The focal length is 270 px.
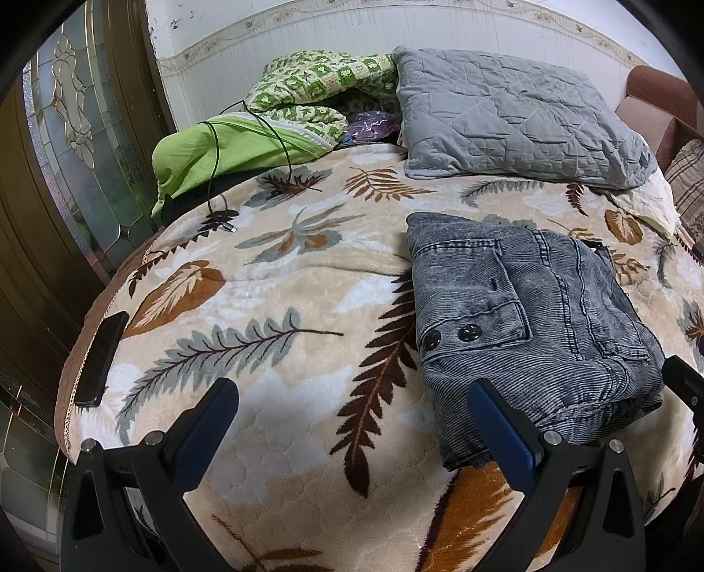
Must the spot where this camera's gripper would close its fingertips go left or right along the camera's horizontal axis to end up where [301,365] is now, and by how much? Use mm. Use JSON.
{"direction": "left", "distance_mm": 38}

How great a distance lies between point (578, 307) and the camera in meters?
0.150

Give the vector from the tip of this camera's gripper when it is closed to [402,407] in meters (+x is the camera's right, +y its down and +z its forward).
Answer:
(0.035, 0.035, 0.038)

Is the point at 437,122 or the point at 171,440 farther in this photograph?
the point at 437,122

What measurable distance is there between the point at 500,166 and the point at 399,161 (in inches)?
8.13

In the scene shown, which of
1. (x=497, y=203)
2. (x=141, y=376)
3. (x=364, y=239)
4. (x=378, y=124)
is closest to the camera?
(x=141, y=376)

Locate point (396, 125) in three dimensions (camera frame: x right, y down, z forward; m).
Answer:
(0.116, -0.451, 0.573)

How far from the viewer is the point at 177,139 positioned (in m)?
0.377

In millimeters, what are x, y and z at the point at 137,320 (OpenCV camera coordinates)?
(-271, 22, 265)

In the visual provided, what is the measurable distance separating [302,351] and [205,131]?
0.473 metres

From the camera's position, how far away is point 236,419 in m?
0.173

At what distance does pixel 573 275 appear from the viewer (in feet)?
0.553

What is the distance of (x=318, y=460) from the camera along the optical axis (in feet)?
0.491

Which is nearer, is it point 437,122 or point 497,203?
point 497,203

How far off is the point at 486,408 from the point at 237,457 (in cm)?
16.1

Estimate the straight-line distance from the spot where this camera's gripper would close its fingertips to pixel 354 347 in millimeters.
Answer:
77

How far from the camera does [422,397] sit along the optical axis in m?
0.172

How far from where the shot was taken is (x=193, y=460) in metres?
0.064

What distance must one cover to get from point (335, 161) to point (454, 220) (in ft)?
1.207

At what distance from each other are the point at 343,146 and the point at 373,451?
0.595m

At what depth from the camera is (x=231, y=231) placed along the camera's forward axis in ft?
1.286

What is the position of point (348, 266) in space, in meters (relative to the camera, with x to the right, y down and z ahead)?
(-0.002, -0.035, 0.263)

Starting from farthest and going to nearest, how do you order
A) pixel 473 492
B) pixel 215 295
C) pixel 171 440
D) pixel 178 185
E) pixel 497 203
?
pixel 178 185 > pixel 497 203 > pixel 215 295 > pixel 473 492 > pixel 171 440

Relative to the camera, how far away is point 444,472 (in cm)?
13.4

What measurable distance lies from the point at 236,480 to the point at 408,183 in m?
0.472

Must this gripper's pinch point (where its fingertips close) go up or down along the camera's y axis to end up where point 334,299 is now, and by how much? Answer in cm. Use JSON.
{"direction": "up", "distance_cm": 3.7}

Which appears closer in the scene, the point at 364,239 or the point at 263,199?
the point at 364,239
